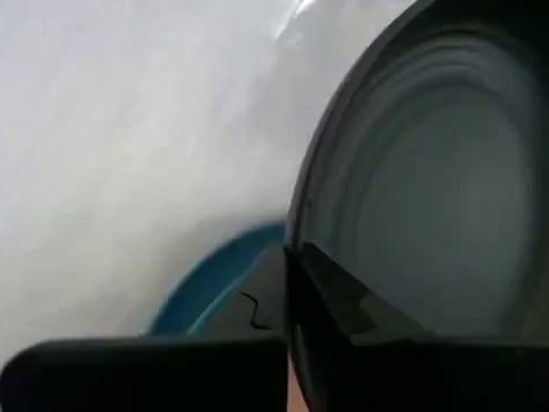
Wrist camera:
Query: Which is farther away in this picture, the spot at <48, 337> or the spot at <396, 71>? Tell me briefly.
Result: I'd go with the spot at <48, 337>.
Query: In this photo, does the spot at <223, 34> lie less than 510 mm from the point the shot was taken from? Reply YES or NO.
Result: YES
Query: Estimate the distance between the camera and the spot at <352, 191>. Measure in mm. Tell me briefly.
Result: Around 127 mm.
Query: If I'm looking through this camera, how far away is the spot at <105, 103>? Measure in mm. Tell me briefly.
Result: The depth is 236 mm.
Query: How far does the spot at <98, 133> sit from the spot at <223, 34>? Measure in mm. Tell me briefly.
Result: Looks like 127 mm.
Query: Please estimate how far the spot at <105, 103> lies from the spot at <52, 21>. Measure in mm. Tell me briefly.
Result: Straight line: 66 mm.
